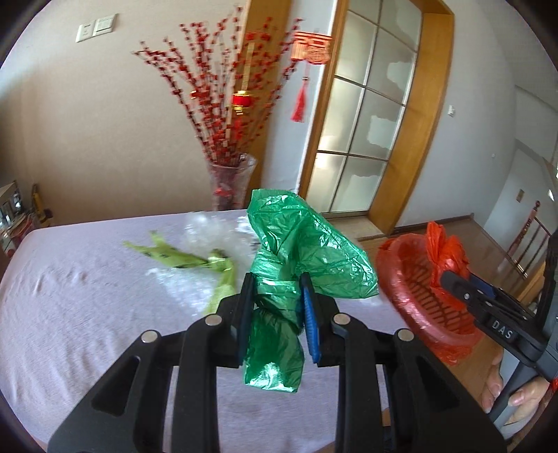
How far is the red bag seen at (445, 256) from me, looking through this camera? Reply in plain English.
About 160 millimeters from the camera.
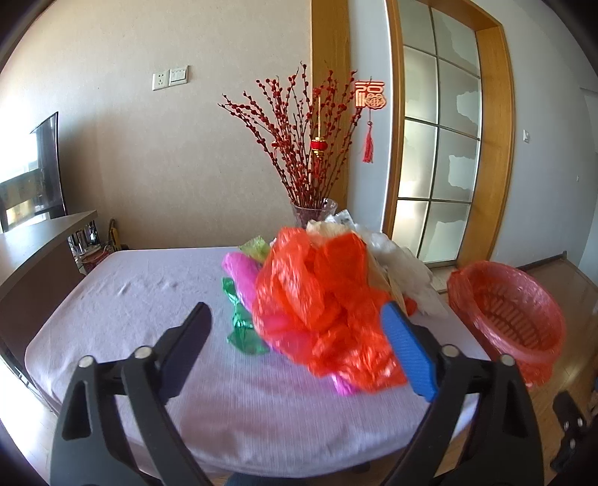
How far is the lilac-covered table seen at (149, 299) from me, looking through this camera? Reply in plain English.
About 306 millimeters from the camera.
